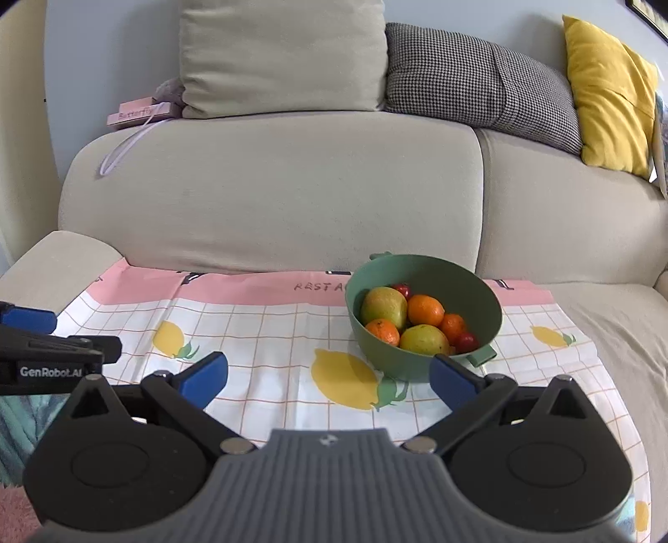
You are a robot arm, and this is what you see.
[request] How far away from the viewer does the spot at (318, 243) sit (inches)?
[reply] 22.1 in
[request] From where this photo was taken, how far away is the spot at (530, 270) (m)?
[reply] 0.573 m
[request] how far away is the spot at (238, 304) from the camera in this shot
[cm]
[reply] 47.1 cm
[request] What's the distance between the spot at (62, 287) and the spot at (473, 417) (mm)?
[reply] 652 mm
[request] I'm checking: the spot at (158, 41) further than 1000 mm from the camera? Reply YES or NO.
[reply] NO
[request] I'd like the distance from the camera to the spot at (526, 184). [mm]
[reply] 528 mm
